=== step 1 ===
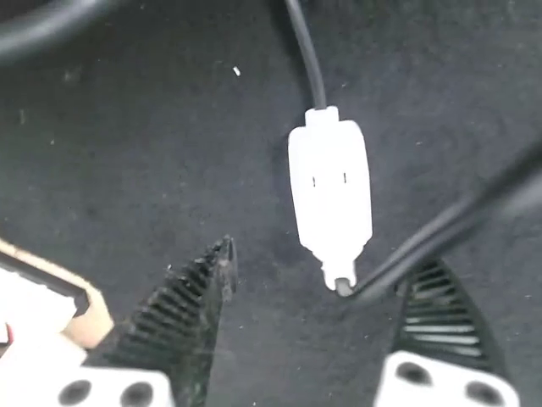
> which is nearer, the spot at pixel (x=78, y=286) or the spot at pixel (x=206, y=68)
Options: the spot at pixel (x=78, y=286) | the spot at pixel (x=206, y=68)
the spot at pixel (x=206, y=68)
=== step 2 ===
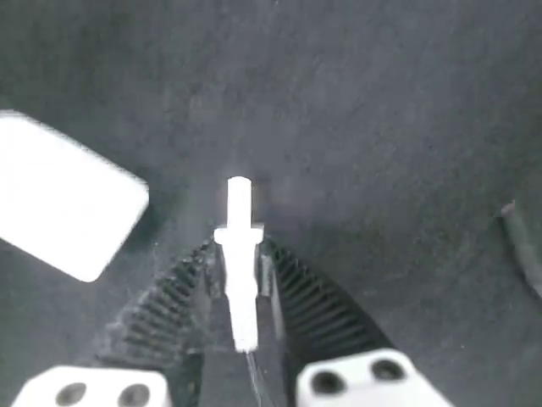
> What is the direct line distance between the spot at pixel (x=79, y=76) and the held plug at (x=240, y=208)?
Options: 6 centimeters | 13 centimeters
6 centimeters
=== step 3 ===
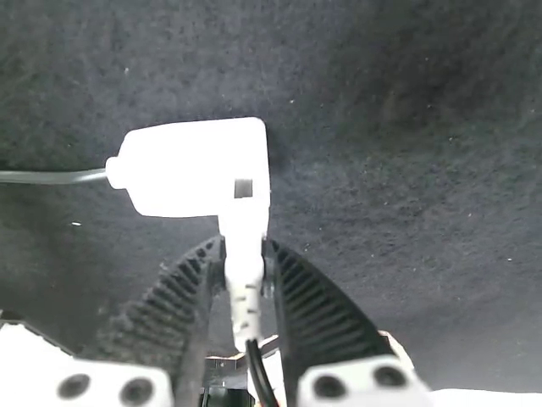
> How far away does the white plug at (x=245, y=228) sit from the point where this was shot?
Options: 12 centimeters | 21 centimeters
12 centimeters
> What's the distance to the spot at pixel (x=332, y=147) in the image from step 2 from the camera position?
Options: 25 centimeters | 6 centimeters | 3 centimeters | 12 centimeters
12 centimeters
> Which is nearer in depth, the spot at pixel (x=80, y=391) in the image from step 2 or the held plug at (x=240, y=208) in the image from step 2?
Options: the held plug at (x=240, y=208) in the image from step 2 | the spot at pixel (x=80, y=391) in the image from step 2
the spot at pixel (x=80, y=391) in the image from step 2
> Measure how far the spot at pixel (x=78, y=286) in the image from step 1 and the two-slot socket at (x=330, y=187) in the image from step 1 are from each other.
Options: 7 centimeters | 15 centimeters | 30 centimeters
15 centimeters
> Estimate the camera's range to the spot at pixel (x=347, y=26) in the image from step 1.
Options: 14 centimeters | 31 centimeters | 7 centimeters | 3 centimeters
14 centimeters
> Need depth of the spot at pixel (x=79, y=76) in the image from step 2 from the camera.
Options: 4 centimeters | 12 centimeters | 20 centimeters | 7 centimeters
12 centimeters
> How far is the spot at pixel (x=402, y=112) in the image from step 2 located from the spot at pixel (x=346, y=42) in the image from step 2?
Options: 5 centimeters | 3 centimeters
3 centimeters
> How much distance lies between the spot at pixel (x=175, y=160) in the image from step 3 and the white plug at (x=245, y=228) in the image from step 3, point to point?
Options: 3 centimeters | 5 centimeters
3 centimeters
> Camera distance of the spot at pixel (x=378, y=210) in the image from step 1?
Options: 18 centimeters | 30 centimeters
18 centimeters
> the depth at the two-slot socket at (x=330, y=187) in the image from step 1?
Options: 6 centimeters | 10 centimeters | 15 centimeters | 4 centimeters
15 centimeters
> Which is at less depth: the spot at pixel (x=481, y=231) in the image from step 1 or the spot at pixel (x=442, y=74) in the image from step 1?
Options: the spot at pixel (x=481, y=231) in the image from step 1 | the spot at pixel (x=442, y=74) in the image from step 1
the spot at pixel (x=442, y=74) in the image from step 1
